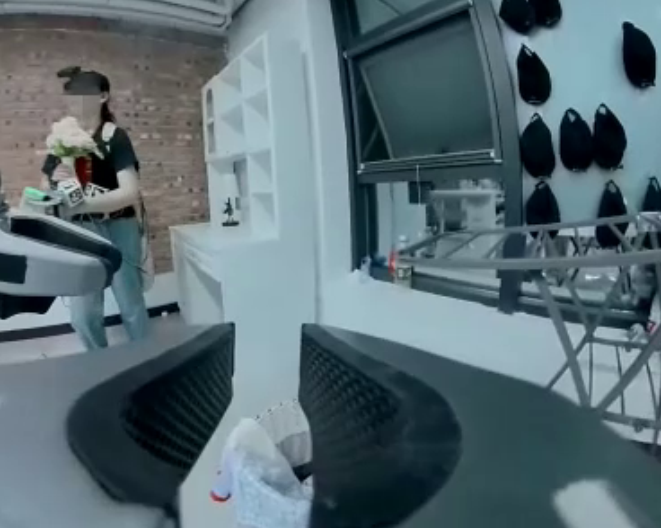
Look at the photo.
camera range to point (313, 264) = 162.2 cm
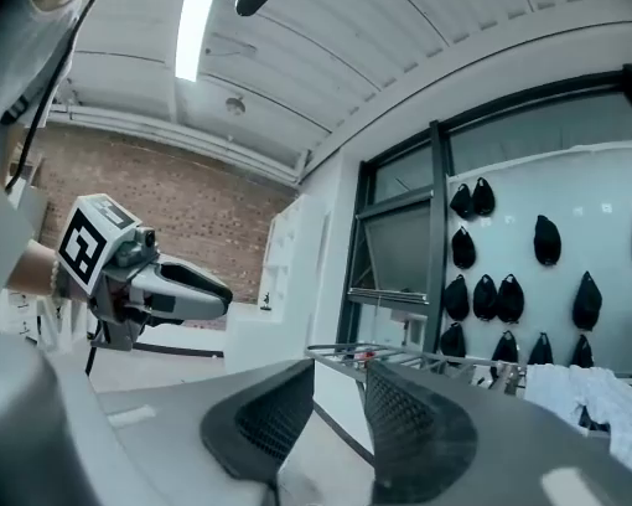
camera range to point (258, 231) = 254.8 cm
